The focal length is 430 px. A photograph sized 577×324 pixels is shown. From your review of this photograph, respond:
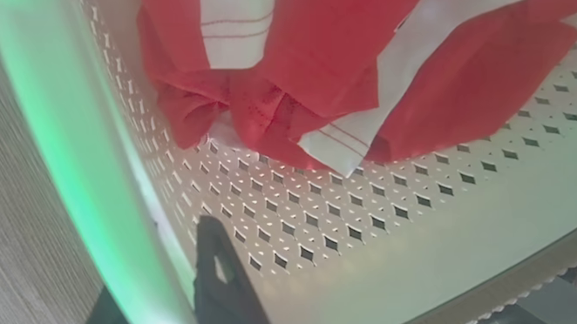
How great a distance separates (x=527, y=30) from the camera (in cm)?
23.1

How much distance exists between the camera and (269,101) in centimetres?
18.2

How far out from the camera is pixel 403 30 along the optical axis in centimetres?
18.7

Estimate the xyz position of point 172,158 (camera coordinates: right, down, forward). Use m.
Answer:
(-0.053, -0.002, 0.190)

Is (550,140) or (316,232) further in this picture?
(550,140)

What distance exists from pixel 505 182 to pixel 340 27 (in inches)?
4.31

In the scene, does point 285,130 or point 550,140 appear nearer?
point 285,130

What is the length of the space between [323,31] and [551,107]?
13.3 centimetres

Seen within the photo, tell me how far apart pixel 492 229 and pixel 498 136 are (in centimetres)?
5.4

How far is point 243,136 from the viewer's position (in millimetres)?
194

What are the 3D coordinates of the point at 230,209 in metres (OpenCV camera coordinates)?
(-0.027, 0.022, 0.199)

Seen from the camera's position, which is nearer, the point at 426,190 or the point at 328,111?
the point at 328,111

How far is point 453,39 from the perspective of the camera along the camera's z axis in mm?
201

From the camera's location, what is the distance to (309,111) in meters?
0.188

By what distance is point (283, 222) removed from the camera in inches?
7.86

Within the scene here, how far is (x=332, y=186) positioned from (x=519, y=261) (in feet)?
0.257

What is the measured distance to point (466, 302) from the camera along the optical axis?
178 mm

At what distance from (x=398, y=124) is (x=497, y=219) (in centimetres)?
5.7

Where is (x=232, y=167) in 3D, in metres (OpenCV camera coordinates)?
(-0.028, 0.003, 0.207)

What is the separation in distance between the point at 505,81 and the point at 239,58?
139 millimetres

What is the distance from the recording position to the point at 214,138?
0.207 m
